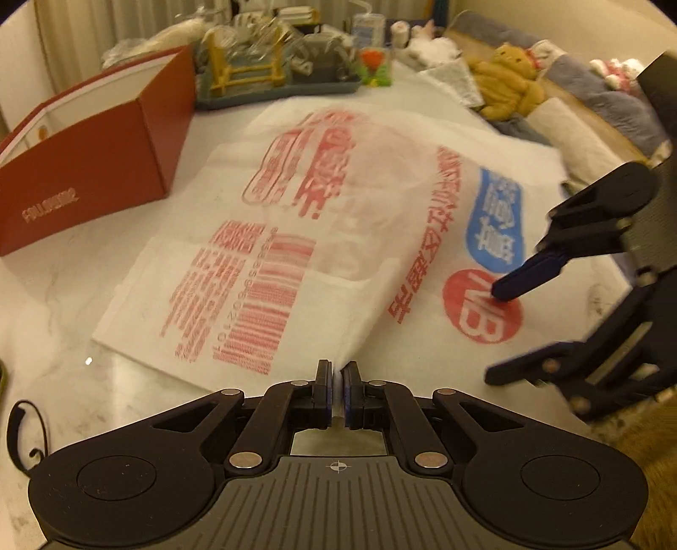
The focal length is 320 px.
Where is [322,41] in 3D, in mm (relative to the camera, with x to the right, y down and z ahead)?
(-26, -376, 369)

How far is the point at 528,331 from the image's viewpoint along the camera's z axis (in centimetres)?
19.2

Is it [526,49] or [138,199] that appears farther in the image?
[526,49]

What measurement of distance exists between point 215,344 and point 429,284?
0.475ft

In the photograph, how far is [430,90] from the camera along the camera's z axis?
1.490ft

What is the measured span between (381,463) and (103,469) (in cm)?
6.2

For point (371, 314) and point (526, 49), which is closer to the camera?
point (371, 314)

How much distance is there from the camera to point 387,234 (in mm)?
226

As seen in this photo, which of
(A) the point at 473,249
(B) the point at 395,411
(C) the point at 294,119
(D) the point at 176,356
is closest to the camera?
(B) the point at 395,411

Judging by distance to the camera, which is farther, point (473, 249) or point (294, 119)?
point (294, 119)

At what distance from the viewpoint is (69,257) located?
0.699 feet

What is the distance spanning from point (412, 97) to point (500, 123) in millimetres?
972

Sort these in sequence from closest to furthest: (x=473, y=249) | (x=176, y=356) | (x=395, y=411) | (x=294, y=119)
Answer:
(x=395, y=411), (x=176, y=356), (x=473, y=249), (x=294, y=119)

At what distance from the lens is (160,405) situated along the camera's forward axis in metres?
0.15

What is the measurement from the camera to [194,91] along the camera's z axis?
361 millimetres

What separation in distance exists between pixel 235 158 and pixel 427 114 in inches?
10.58

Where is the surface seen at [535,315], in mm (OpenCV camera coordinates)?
(144, 20, 200)

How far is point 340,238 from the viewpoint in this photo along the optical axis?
0.23m

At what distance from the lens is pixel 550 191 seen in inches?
11.64

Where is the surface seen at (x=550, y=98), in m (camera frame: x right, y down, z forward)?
(0.884, -0.795, 0.916)

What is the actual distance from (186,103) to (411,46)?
1.56m

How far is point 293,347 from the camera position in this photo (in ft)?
0.59

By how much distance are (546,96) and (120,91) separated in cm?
148.1
